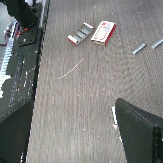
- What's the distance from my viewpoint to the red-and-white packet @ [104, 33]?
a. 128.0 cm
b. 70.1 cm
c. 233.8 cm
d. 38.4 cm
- d.
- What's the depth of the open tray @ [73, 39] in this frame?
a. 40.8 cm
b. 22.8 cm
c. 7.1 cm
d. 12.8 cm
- a.
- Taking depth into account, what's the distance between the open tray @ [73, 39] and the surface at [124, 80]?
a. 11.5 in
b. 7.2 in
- b.
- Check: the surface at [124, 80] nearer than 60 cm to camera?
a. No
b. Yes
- b.
